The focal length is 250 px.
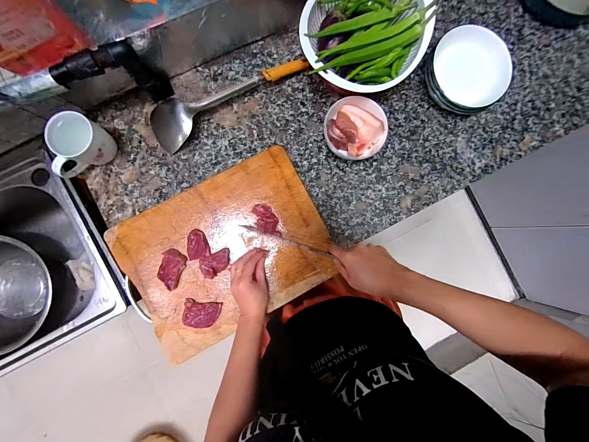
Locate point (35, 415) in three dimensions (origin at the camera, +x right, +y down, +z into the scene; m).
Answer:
(-1.226, 0.920, 1.170)

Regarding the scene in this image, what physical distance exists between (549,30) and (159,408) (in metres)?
2.060

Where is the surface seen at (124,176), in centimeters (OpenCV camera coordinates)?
(-34.6, -9.0, 50.4)

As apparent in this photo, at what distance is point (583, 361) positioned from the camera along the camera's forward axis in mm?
230

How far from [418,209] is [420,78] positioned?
29.6cm

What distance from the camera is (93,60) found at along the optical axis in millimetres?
384

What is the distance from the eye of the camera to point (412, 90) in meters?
0.559

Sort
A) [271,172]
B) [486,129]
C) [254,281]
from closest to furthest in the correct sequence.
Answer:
[254,281]
[271,172]
[486,129]

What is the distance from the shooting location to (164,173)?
511mm

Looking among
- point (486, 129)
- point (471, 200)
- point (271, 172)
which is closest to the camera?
point (271, 172)

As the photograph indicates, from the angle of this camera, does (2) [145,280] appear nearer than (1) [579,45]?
Yes

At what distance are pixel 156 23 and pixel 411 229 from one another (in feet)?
4.499

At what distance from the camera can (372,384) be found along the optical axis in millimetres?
224

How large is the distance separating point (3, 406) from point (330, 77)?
1.913 meters

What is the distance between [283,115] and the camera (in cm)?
53.7

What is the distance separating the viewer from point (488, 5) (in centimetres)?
57.8

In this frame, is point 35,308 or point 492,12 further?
point 35,308

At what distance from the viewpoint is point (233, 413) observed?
36.0 cm

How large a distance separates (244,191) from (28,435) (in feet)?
5.526

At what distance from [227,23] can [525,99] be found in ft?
2.280

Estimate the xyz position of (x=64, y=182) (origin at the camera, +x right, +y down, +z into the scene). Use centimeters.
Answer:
(-46.1, -7.7, 49.7)

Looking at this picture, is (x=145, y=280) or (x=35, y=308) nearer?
(x=145, y=280)

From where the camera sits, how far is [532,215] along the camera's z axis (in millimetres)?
1252
